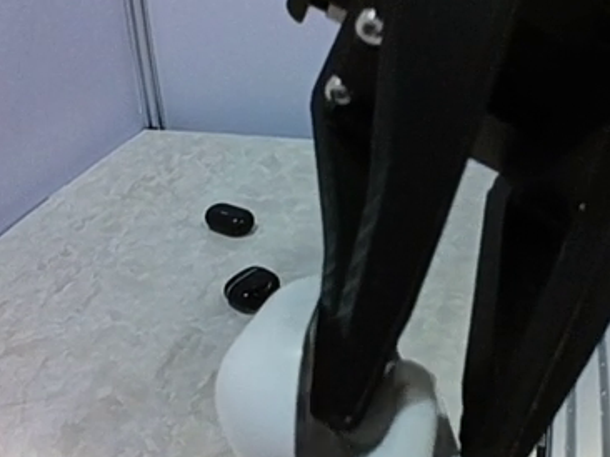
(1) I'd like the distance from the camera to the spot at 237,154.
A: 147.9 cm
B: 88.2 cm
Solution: B
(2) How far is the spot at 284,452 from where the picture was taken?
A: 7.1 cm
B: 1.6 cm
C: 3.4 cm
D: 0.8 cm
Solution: A
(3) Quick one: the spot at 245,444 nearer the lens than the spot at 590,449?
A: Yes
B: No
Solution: A
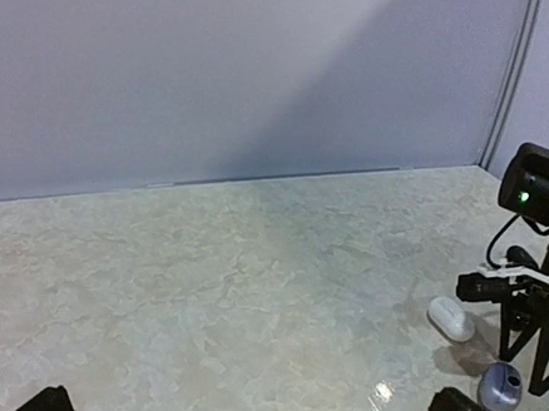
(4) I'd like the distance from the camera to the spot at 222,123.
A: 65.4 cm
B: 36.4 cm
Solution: A
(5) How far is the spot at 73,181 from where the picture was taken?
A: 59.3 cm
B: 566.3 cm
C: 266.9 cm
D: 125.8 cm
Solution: A
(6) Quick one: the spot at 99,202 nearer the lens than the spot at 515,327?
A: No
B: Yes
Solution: A
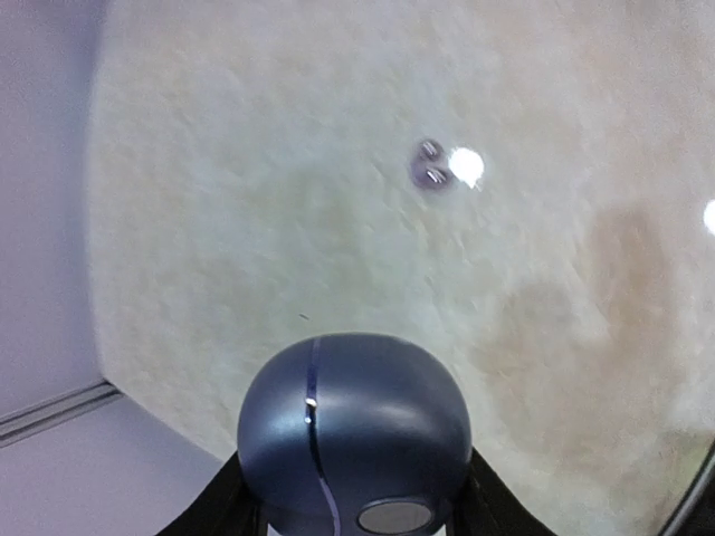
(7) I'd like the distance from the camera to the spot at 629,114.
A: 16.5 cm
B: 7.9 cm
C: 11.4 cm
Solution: A
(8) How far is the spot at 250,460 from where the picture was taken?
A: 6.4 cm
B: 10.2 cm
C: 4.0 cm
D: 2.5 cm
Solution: A
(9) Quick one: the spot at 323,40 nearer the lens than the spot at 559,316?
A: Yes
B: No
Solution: B
